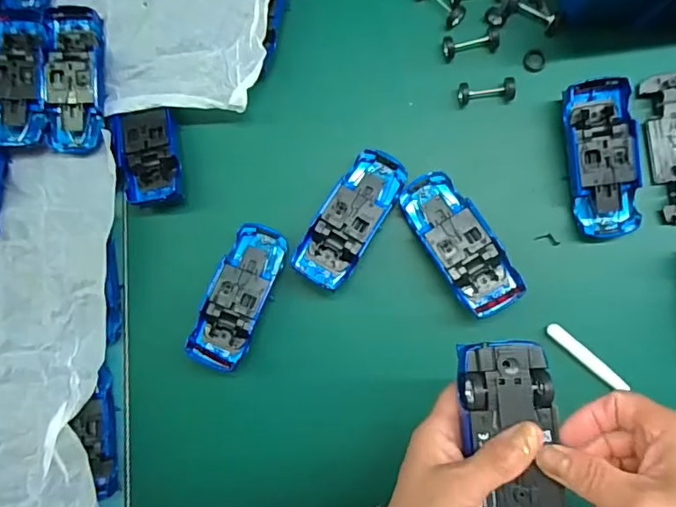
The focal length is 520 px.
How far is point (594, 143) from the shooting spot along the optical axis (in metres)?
0.449

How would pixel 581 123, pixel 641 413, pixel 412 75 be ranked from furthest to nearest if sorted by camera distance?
pixel 412 75
pixel 581 123
pixel 641 413

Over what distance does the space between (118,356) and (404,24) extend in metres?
0.425

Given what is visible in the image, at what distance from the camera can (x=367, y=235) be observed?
457 mm

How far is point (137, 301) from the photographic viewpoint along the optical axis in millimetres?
514

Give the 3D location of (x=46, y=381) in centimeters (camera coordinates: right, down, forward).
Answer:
(-27.3, 11.9, 48.1)

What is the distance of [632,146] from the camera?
446 millimetres

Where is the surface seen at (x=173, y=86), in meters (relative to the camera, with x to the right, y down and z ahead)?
(-0.154, -0.155, 0.481)

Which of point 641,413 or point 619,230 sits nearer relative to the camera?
point 641,413

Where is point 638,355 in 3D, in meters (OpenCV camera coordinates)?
(0.261, 0.089, 0.466)

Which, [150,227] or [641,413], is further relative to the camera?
[150,227]

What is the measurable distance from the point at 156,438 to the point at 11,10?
45.0 cm

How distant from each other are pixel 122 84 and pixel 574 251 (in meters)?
0.445

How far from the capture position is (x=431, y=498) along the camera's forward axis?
282 mm

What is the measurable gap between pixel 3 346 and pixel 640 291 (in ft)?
1.932

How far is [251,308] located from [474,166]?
0.794 feet

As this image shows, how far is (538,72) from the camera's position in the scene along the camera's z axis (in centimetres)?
48.4

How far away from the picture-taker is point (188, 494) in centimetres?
49.8

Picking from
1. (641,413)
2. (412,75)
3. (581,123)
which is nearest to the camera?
(641,413)

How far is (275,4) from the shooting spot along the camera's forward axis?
1.610 ft

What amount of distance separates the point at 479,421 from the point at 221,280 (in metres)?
0.260

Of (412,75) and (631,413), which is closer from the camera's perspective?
(631,413)

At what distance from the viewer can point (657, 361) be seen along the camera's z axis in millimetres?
465
